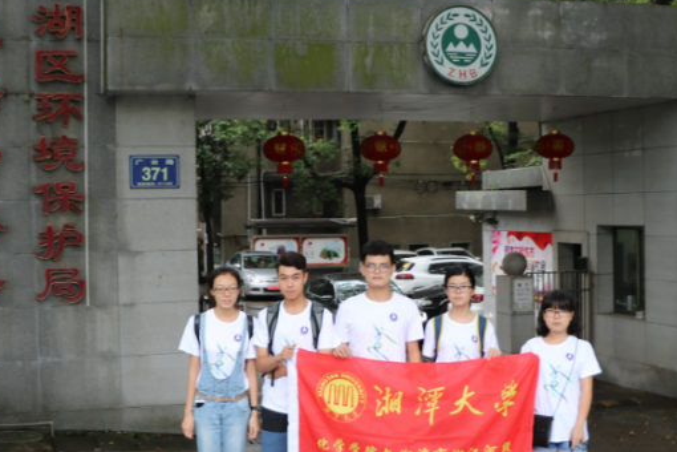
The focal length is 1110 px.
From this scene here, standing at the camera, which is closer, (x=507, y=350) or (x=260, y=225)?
(x=507, y=350)

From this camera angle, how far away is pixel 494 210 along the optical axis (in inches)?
730

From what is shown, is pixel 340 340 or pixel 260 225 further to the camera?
pixel 260 225

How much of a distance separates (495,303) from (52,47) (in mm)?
8579

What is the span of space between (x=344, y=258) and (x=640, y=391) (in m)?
19.5

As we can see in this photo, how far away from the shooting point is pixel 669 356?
13.7 m

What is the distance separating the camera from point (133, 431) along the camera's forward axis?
11530mm

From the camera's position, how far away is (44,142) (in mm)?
11328

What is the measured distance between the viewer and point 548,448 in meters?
6.78

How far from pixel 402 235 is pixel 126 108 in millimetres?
35465

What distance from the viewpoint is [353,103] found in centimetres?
1301

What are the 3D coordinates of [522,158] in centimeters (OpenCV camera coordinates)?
(501, -183, 3015)

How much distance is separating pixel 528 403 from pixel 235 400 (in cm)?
181

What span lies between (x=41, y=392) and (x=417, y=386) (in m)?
5.75

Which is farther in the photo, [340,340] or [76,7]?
[76,7]

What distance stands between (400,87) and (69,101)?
3.51 meters

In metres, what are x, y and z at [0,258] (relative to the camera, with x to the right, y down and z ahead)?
(-3.45, 0.33, 11.31)

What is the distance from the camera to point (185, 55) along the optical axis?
11.4 m

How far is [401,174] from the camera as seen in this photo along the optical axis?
4633 centimetres

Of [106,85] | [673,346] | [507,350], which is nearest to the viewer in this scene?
[106,85]

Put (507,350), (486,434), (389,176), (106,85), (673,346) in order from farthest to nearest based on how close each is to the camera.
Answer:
(389,176), (507,350), (673,346), (106,85), (486,434)

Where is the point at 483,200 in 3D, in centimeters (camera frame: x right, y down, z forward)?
(247, -44, 1880)

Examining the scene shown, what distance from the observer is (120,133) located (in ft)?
37.7
